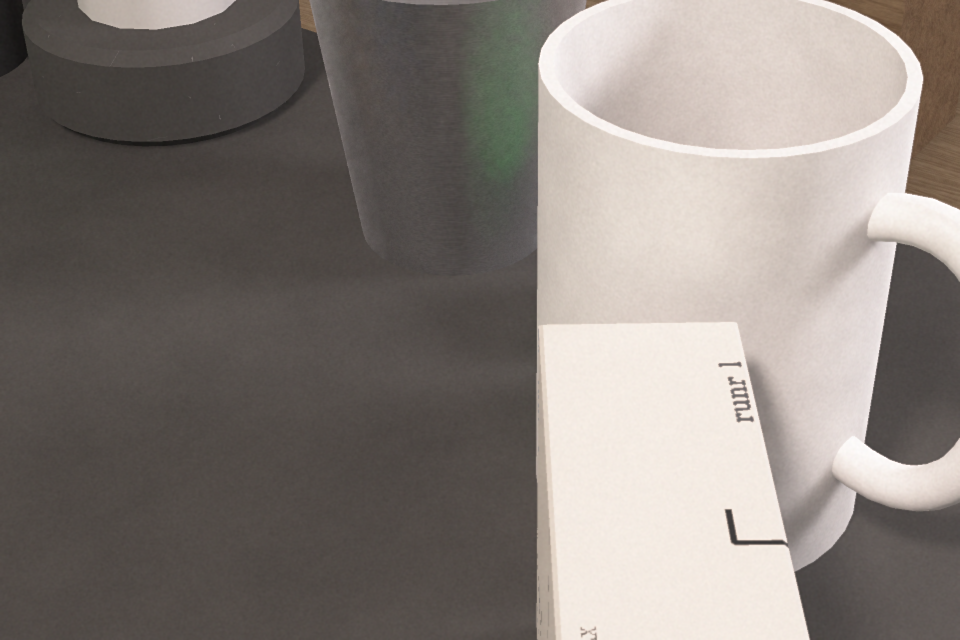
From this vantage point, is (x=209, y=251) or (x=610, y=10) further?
(x=209, y=251)

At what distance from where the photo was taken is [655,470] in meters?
0.27

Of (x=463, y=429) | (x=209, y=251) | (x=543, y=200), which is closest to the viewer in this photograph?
(x=543, y=200)

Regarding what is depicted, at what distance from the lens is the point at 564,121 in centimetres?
31.5

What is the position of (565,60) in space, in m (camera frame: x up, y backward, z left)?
(0.056, -0.343, -0.018)

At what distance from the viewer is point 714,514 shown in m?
0.26

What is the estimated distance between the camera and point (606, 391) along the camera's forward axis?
287 millimetres

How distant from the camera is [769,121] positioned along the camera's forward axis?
0.37m

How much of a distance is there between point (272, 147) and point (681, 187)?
0.830ft

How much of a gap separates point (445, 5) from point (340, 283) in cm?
9.7

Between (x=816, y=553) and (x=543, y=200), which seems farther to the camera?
(x=816, y=553)

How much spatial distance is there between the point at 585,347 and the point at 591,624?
0.07 meters

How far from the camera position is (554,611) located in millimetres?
244

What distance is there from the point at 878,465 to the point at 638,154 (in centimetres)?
9.6

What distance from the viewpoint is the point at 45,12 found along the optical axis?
1.758 feet

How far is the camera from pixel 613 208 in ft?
1.03

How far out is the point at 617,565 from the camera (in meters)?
0.25

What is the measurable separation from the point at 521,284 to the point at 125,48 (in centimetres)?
15.6

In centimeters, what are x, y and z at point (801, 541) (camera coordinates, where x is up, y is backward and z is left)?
(-5.0, -36.0, -7.3)

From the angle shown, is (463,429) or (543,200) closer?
(543,200)

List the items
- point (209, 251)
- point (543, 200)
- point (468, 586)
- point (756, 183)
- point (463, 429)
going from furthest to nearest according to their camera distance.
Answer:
point (209, 251)
point (463, 429)
point (468, 586)
point (543, 200)
point (756, 183)

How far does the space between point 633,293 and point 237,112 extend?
0.806 feet

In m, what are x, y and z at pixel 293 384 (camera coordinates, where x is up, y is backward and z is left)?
(-0.017, -0.425, 0.050)
